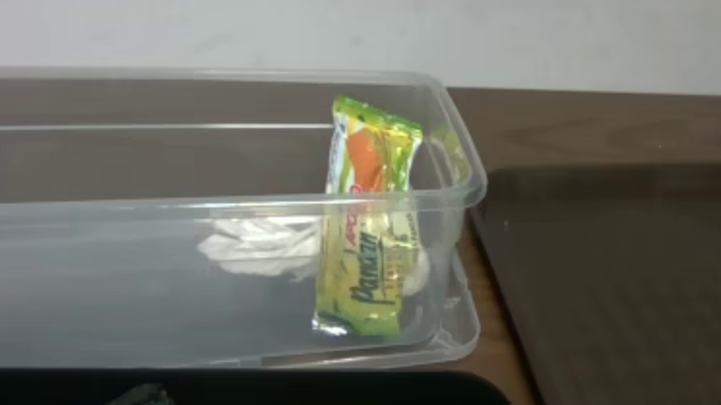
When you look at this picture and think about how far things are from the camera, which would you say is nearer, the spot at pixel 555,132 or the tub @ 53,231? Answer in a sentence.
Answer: Looking at the spot at pixel 555,132 and the tub @ 53,231, what sits nearer the lens is the tub @ 53,231.
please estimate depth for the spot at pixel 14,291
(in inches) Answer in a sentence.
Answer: Seen from the camera, the spot at pixel 14,291 lies at a depth of 10.7 in.
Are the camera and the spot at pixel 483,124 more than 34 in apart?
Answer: No
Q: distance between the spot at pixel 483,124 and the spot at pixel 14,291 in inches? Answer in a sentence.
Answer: The estimated distance from the spot at pixel 14,291 to the spot at pixel 483,124 is 14.9 in.
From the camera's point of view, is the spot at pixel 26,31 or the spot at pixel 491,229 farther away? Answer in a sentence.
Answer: Between the spot at pixel 26,31 and the spot at pixel 491,229, the one that lies farther from the camera is the spot at pixel 26,31.
